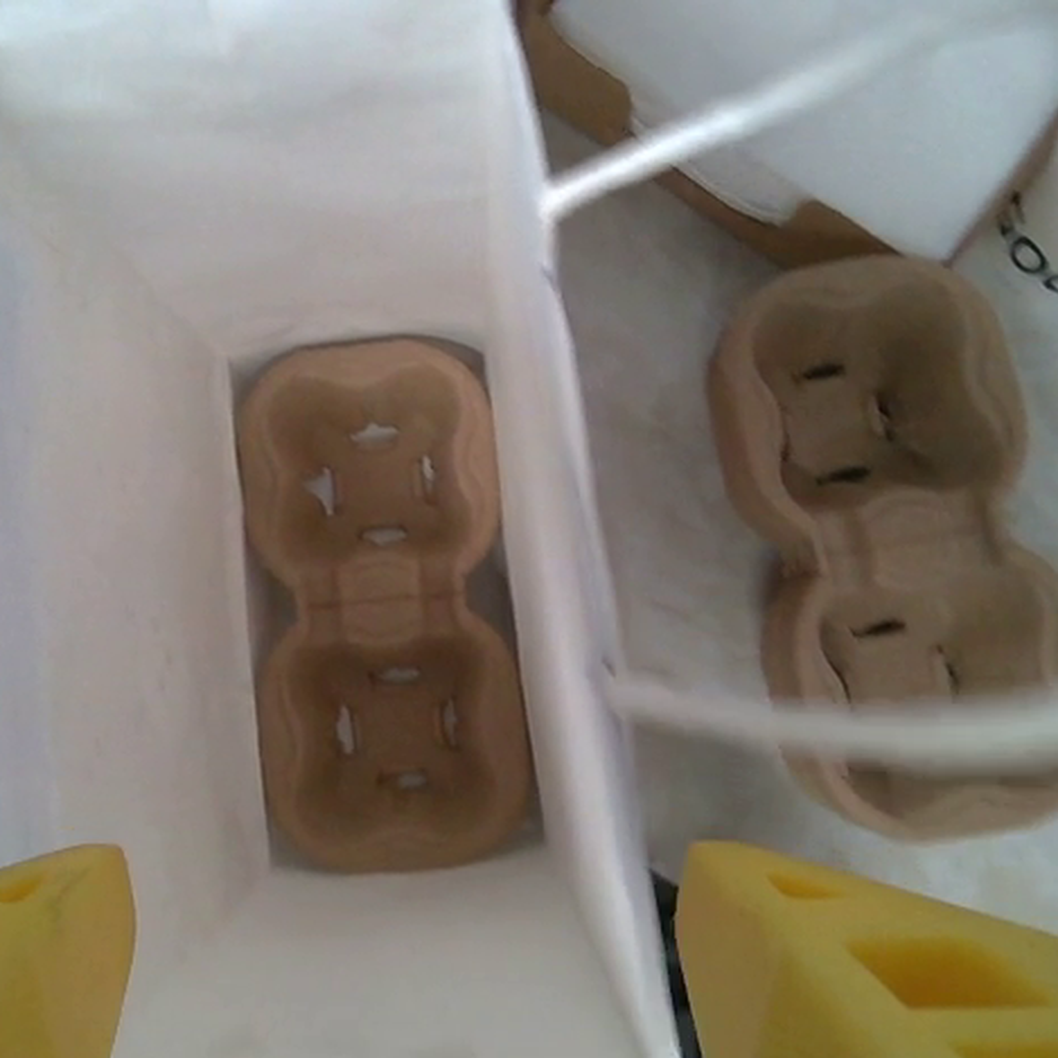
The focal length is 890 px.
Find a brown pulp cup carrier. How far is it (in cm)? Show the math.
Position in the image: (391, 711)
Edges: (350, 346), (407, 866)
Size in pixels = √((407 − 350)² + (866 − 346)²) = 523 px
True size ≈ 21.1 cm
Distance = focal length × true size / size in pixels = 890 × 21.1 / 523 = 35.9 cm
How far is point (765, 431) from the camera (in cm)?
32.9
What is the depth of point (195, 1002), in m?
0.230
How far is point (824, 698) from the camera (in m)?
0.318
